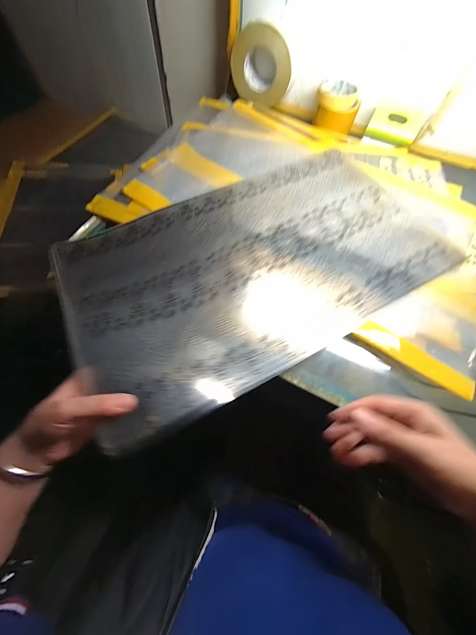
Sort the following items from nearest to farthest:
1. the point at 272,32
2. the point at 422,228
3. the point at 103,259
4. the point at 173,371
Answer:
the point at 173,371
the point at 103,259
the point at 422,228
the point at 272,32

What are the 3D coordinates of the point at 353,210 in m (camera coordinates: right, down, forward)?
(0.208, -0.194, 0.461)

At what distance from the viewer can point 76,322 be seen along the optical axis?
0.989 ft

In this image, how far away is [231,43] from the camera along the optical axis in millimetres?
569

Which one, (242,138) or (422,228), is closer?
(422,228)

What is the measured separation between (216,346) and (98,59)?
1.192 meters

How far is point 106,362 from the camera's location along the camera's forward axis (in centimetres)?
27.8

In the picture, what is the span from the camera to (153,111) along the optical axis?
0.988 meters

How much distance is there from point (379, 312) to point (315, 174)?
31.3 centimetres

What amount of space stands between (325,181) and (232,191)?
0.613ft

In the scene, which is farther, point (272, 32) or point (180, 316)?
point (272, 32)

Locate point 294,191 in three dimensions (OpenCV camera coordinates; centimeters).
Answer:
(10.5, -23.8, 47.5)

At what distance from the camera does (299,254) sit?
0.405 metres

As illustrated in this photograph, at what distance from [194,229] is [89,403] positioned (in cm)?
30.3

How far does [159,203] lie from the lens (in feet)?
1.443

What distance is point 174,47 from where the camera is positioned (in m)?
0.701

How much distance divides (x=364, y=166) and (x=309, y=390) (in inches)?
19.26

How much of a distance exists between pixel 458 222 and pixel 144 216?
0.558m

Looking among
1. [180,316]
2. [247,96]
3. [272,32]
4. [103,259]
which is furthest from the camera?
[247,96]

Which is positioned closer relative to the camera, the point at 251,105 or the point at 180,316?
the point at 180,316

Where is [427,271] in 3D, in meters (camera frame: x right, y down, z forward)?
(0.298, -0.073, 0.407)

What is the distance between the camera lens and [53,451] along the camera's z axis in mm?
245

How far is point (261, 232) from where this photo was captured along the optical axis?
42.1cm
